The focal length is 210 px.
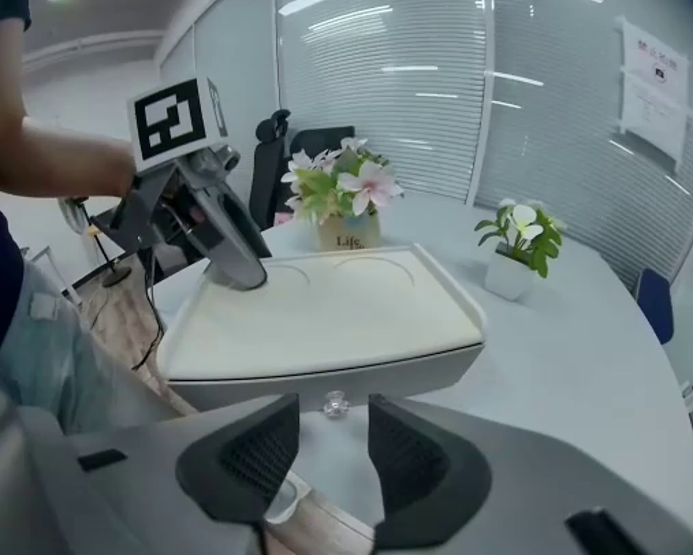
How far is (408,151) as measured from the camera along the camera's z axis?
0.84 m

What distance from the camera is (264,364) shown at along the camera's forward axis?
0.12 metres

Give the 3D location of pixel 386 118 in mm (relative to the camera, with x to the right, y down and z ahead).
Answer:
(184, -718, 813)

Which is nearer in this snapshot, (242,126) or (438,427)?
(438,427)

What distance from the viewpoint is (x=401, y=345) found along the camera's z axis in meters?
0.13

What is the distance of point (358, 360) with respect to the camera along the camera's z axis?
0.13 m

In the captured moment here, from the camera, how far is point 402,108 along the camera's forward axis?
0.76m

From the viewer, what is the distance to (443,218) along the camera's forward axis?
0.61 m

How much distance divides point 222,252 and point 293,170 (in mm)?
212

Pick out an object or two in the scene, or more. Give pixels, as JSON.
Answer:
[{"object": "small shiny knob", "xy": [332, 403]}]

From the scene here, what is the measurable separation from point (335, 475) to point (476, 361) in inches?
7.07

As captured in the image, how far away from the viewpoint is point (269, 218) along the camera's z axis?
1.05m

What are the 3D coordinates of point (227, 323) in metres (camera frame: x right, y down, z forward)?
(-0.095, 0.036, 0.147)

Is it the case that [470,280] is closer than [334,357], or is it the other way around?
[334,357]

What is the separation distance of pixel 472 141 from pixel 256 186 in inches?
46.20

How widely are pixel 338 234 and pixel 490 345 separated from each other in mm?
275

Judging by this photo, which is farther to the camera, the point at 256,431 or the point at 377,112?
the point at 377,112

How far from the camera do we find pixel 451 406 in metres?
0.15
